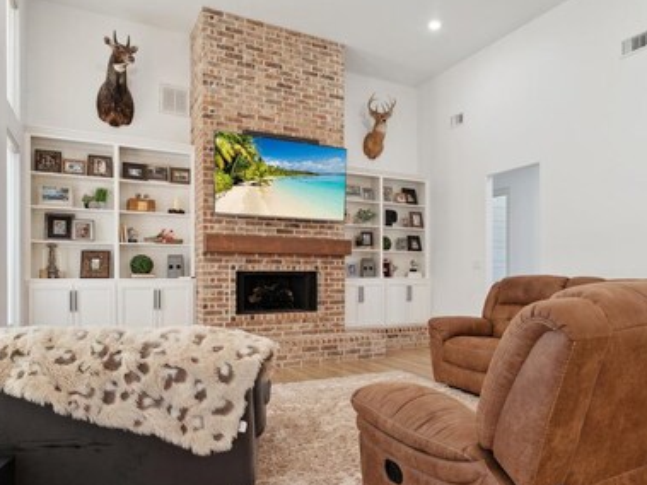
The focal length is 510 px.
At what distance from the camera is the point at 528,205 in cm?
828

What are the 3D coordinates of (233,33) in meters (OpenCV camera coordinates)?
(-0.97, -2.33, 6.13)

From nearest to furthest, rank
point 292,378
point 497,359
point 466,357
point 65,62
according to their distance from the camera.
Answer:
point 497,359 → point 466,357 → point 292,378 → point 65,62

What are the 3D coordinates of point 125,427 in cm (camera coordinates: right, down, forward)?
(-77, 75, 207)

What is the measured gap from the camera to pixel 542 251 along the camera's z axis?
5.47 metres

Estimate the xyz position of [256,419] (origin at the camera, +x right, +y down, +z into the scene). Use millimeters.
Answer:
(-327, 905, 2565)

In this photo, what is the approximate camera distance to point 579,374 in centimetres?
104

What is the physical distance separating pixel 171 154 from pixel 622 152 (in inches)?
195

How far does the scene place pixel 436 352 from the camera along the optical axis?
170 inches

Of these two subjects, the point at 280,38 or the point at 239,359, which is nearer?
the point at 239,359

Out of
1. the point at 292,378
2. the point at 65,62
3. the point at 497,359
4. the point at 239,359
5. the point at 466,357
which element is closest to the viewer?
the point at 497,359

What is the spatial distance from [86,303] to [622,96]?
5.77 meters

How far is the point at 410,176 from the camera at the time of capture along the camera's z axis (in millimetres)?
7399

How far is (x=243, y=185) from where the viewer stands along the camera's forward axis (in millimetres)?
6003

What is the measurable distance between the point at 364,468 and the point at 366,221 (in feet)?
18.6

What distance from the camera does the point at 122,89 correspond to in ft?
20.4

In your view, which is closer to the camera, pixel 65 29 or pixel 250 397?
pixel 250 397

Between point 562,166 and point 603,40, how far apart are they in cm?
127

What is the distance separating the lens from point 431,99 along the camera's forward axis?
25.3 feet

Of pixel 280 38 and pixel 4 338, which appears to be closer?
pixel 4 338

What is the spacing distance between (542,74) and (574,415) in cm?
551

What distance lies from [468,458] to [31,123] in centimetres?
605

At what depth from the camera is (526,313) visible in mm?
1128
